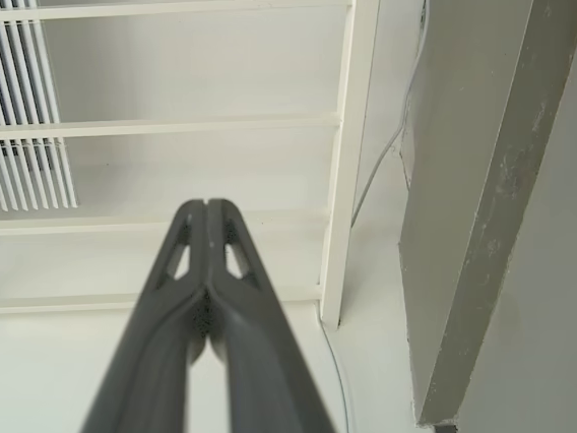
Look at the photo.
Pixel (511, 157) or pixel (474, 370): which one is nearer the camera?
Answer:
Pixel (511, 157).
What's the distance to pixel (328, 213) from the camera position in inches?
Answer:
38.1 inches.
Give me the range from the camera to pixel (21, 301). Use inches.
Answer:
38.8 inches.
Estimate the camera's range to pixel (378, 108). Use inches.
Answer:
42.5 inches.
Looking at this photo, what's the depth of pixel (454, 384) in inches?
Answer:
41.3 inches.
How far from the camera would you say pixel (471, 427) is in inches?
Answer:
41.6 inches.
